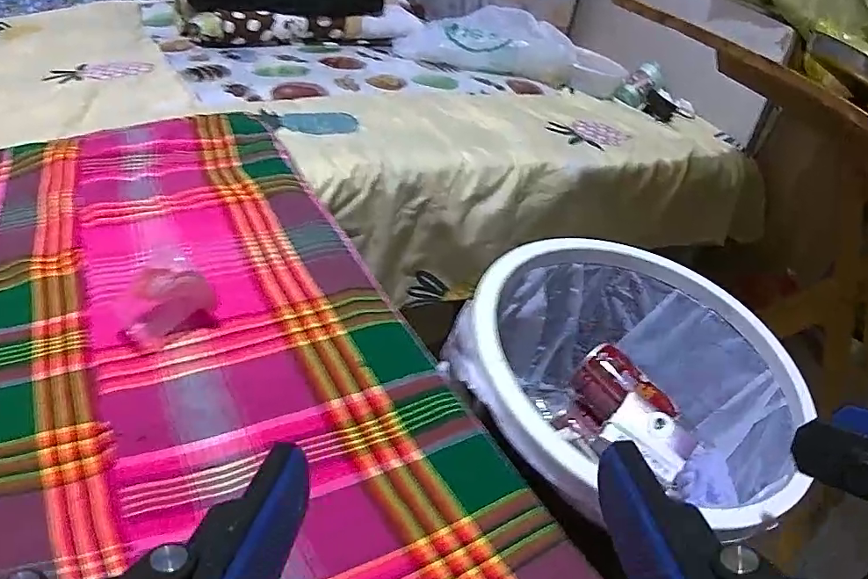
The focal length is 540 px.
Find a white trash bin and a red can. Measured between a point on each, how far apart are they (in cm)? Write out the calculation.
White trash bin: at (549, 300), depth ≈ 39.7 cm
Red can: at (608, 376), depth ≈ 39.7 cm
Gap across the image ≈ 7.3 cm
Depth gap = 39.7 - 39.7 = 0.0 cm
Distance = sqrt(gap across the image^2 + depth gap^2) = sqrt(7.3^2 + 0.0^2) = 7.3 cm
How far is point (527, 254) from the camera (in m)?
0.359
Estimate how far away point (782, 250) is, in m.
1.049
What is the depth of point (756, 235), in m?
1.062
